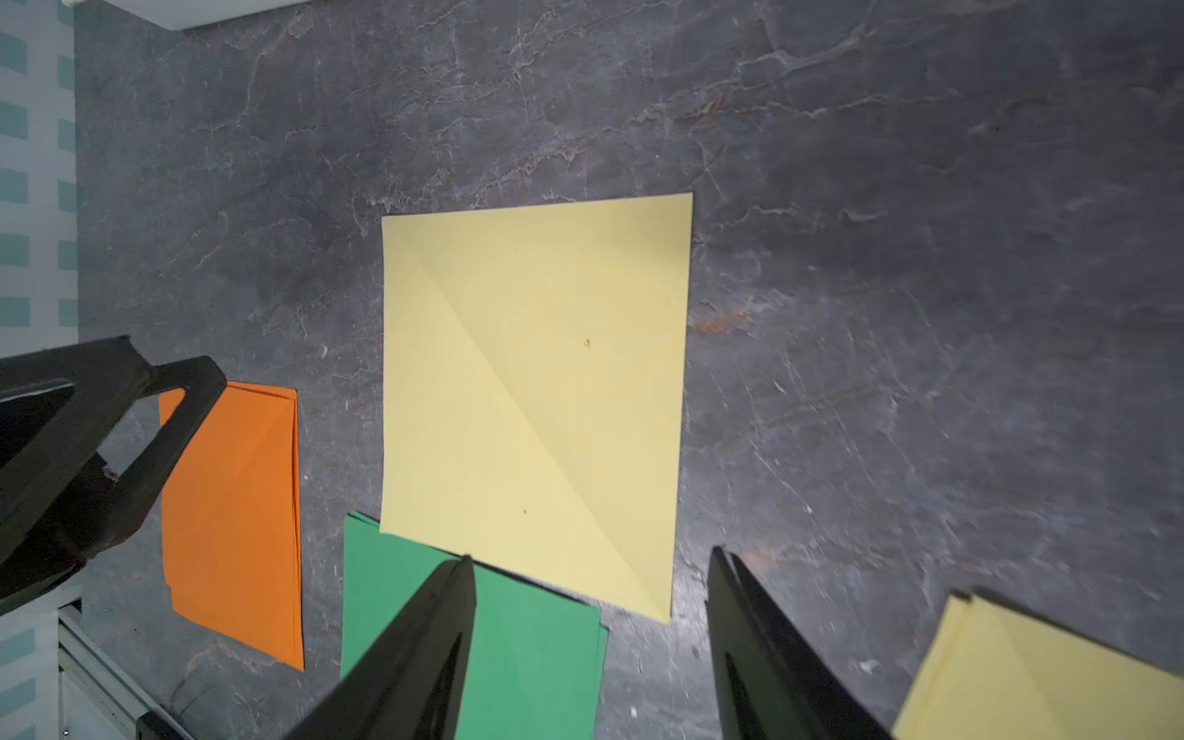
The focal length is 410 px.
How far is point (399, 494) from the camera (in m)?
0.269
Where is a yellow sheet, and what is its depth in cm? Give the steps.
Location: (536, 312)
Edge pixels: (519, 572), (537, 206)
Size in the image = √((537 − 519)² + (572 − 206)²) = 366 px
Physical size ≈ 18.9 cm
Distance = focal length × physical size ÷ size in the image = 410 × 18.9 ÷ 366 = 21.2 cm
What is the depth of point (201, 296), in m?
0.346
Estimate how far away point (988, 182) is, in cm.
15.0
